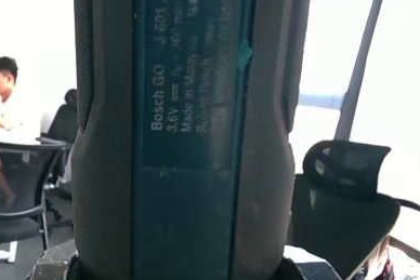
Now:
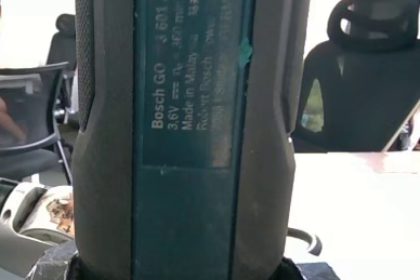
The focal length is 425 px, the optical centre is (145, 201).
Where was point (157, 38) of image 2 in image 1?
moved
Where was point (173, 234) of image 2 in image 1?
moved
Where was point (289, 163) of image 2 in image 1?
on the gripper
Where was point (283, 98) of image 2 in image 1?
on the gripper
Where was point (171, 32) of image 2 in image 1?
moved
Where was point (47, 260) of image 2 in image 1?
on the gripper
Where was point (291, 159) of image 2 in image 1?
on the gripper
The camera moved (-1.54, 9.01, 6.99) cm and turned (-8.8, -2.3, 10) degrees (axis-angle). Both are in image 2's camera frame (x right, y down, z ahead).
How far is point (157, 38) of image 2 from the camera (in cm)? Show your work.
In image 1: it moved, so can't triangulate
Estimated depth ≈ 5.8 cm
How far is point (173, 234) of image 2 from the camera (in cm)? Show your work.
In image 1: it moved, so can't triangulate
Estimated depth ≈ 6.5 cm
